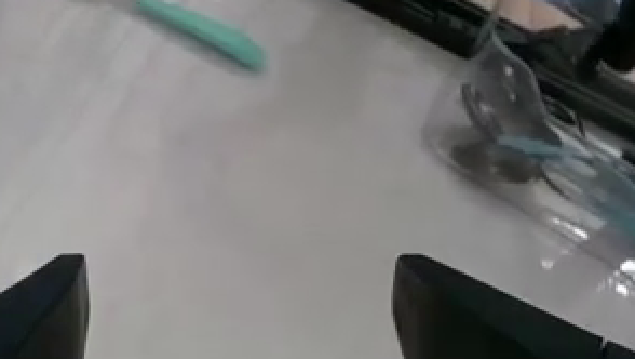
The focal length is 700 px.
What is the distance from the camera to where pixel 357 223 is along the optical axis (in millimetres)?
495

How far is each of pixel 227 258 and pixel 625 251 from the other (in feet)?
1.114

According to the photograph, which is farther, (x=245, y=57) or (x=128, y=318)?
(x=245, y=57)

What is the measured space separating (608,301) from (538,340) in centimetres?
51.3

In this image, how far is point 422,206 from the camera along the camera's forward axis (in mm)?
535

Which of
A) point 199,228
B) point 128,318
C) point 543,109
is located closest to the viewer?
point 128,318

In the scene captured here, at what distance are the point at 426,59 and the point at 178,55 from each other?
0.244m

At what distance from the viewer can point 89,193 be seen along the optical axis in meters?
0.410

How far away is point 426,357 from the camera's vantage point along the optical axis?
0.328 feet

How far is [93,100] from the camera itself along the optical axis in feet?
1.498

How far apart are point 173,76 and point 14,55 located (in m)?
0.116

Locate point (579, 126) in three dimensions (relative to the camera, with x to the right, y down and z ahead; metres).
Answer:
(0.234, -0.049, 0.698)

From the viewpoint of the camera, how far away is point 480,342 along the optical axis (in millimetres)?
86

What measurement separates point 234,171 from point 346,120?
12.3cm

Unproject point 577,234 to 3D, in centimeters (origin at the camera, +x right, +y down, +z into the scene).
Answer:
(19.6, 4.2, 59.1)

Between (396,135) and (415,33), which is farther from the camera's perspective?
(415,33)

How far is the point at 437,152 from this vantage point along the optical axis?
58.1 centimetres

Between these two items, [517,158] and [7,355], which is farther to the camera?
[517,158]

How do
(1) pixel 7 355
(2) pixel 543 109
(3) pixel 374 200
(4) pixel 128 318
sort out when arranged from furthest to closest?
(2) pixel 543 109 → (3) pixel 374 200 → (4) pixel 128 318 → (1) pixel 7 355

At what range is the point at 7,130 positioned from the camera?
0.410 m

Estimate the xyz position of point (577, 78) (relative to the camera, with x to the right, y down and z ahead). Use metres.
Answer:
(0.240, -0.096, 0.719)

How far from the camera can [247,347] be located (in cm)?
39.6

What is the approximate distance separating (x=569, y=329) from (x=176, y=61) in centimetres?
46.3
